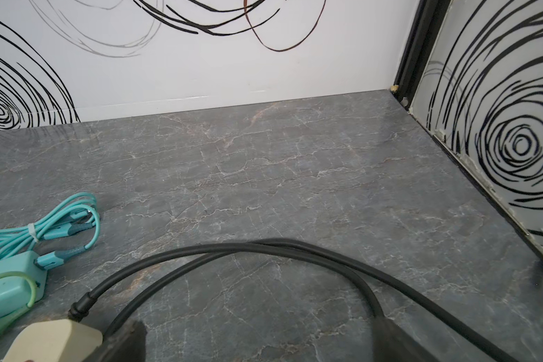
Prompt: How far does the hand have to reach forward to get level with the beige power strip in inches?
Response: 1.3

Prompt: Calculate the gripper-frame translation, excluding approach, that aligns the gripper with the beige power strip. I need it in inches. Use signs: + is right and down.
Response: -5.4, 2.4

